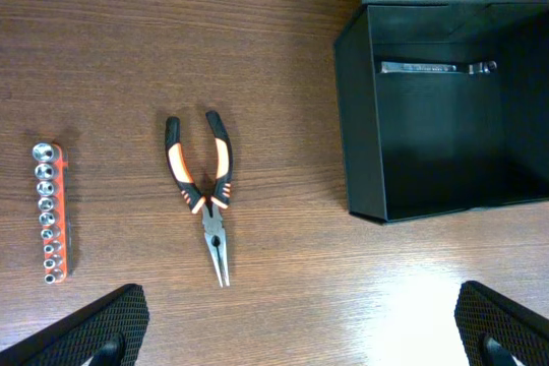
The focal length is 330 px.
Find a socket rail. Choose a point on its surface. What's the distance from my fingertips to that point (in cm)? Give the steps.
Where the fingertips would meet: at (300, 300), depth ≈ 9.5 cm
Socket rail: at (54, 212), depth ≈ 27.9 cm
Ahead = object depth - fingertip depth = 27.9 - 9.5 = 18.4 cm
Right of the fingertips ≈ -21.2 cm
Down from the fingertips ≈ -0.9 cm
Distance = √(ahead² + right² + down²) = √(18.4² + (-21.2)² + (-0.9)²) = 28.1 cm
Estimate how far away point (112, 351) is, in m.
0.081
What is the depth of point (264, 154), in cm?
32.9
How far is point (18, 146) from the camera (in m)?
0.285
